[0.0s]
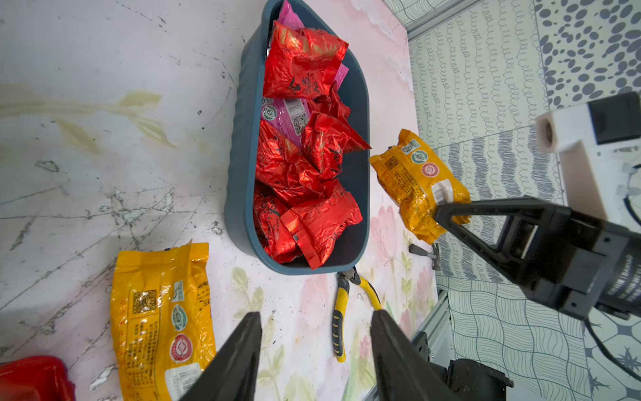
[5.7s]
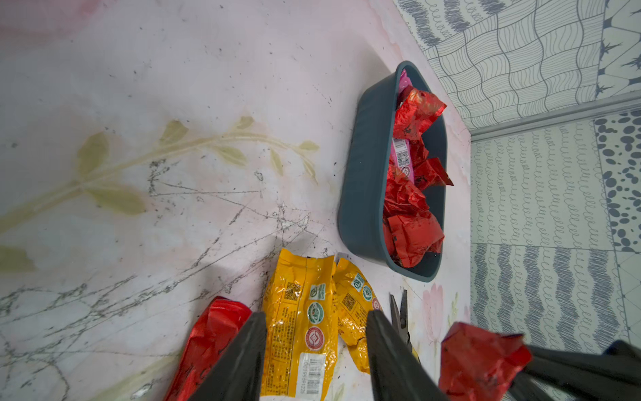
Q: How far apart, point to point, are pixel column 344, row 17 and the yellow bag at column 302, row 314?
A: 345mm.
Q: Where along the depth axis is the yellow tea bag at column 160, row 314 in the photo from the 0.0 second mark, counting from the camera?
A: 149mm.
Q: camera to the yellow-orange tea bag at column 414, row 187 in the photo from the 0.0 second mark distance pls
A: 238mm.
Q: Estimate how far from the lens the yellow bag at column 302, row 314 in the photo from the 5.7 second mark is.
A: 189mm.
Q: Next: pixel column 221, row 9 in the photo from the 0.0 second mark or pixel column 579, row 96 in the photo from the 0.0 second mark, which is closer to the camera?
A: Pixel column 221, row 9 in the photo from the 0.0 second mark.
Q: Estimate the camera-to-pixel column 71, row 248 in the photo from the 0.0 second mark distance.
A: 141mm.
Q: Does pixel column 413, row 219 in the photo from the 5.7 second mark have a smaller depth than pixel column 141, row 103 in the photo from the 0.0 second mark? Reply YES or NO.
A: NO.
